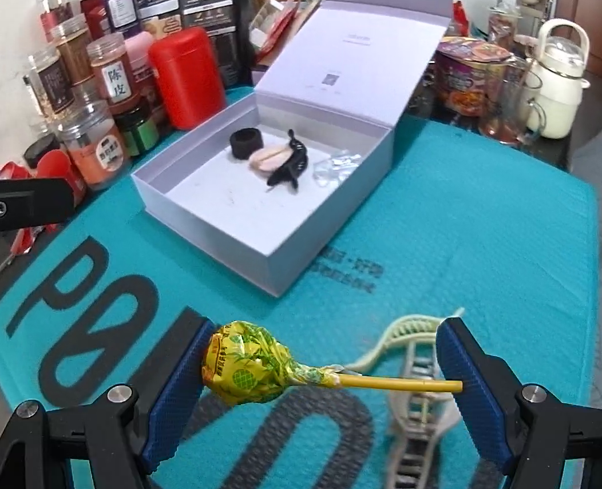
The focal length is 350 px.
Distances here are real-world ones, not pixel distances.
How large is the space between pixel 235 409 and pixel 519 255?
30.2cm

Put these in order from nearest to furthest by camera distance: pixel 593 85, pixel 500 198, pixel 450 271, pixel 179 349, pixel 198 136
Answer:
pixel 179 349 → pixel 450 271 → pixel 500 198 → pixel 198 136 → pixel 593 85

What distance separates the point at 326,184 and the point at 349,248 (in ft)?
0.320

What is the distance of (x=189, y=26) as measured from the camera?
1.626 feet

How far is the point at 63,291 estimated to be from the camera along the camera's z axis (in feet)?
1.119

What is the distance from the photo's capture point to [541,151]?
0.433m

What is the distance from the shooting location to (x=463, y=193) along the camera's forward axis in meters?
0.373

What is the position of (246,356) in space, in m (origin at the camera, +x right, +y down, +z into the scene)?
(-0.016, 0.032, 0.096)

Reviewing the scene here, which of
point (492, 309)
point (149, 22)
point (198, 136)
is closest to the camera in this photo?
point (492, 309)

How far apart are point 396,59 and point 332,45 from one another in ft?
0.335

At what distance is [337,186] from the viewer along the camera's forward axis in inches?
12.69

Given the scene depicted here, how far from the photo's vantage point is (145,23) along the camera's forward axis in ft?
1.581

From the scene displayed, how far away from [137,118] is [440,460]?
0.560 metres

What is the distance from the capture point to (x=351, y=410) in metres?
0.245

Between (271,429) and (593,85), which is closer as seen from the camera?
(271,429)

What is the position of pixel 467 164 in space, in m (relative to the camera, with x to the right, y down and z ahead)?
(0.207, -0.099, 0.398)

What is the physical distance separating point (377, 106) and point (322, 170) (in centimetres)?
10.4

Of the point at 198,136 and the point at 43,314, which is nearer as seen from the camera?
the point at 43,314

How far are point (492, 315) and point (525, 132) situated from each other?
0.311 meters

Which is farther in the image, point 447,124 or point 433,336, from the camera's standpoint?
point 447,124

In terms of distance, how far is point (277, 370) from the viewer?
9.7cm

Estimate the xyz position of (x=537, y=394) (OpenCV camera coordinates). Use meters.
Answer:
(0.056, 0.038, 0.066)

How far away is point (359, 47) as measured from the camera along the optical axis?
1.406 ft
